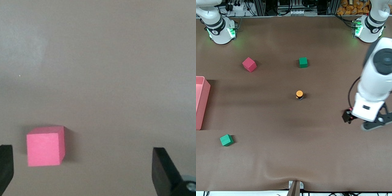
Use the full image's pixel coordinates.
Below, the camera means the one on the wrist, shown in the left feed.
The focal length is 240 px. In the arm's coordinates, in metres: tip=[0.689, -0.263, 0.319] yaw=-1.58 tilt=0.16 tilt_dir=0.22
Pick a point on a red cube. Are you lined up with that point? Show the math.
Red cube: pixel (46, 145)
Where the gripper would land: (99, 111)
Offset right in the image ≈ -0.096 m
Offset up in the image ≈ -0.054 m
Image right, in the arm's axes = (cos(yaw), sin(yaw)) = (cos(-1.58), sin(-1.58)) = (-0.009, -1.000)
Image up, in the arm's axes = (-sin(yaw), cos(yaw)) = (1.000, -0.009)
Move = offset right · image right + offset up · image up = -0.096 · (-0.009, -1.000) + (-0.054) · (1.000, -0.009) = (-0.053, 0.096) m
New position = tip + move = (0.689, -0.263) + (-0.053, 0.096) = (0.636, -0.167) m
Distance to move = √((-0.053)² + 0.096²) = 0.110 m
Lined up (within 0.02 m)? 0.110 ≥ 0.02, so no
